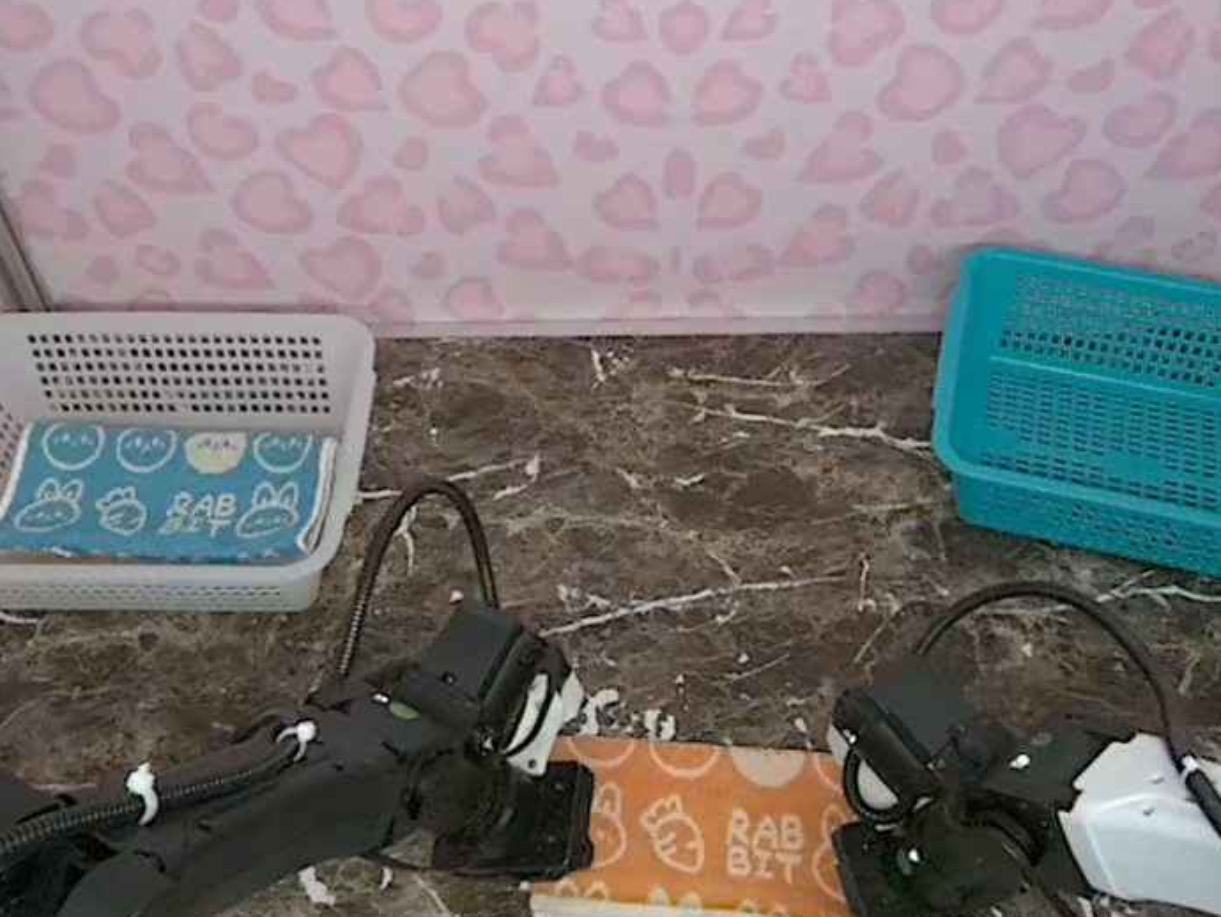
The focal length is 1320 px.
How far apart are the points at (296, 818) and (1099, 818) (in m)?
0.36
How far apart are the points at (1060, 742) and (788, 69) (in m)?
0.62
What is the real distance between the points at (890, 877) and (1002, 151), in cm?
63.5
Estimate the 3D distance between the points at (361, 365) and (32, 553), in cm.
29.2
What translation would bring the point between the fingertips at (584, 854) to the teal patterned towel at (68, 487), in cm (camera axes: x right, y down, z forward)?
-42.2, -23.9, 18.5
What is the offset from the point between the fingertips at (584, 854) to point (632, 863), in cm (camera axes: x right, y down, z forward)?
3.2, 0.6, 0.2
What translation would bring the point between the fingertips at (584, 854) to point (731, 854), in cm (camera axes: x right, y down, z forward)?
9.9, 0.3, 1.0
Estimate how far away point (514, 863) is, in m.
0.79
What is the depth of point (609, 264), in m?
1.21
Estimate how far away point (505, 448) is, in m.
1.15
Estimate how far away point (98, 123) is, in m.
1.09
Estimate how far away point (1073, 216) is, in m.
1.17
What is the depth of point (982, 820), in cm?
64.4
